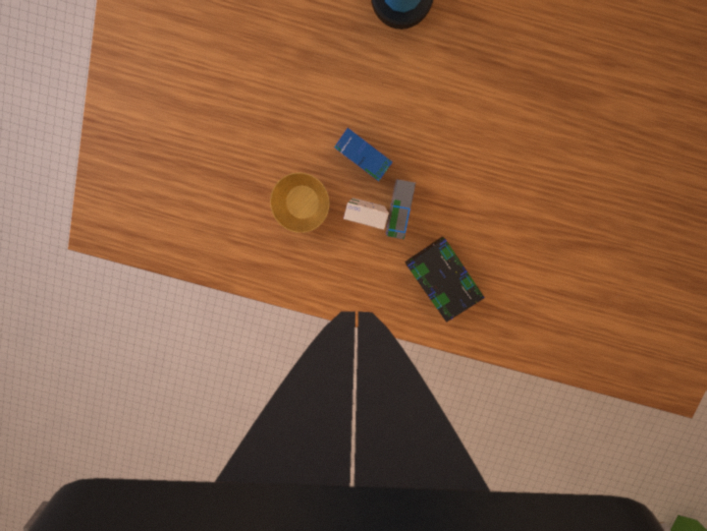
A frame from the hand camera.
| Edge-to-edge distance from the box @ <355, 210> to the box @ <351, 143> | 3.4 cm |
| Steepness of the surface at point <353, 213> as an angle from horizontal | 0° |
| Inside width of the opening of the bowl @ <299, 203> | 8.8 cm |
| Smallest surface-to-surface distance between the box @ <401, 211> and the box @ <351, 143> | 2.0 cm |
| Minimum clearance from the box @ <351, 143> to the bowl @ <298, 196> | 5.2 cm |
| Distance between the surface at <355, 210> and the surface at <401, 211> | 12.0 cm |
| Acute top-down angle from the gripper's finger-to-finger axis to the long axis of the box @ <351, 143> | 35° |
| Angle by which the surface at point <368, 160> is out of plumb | 90° |
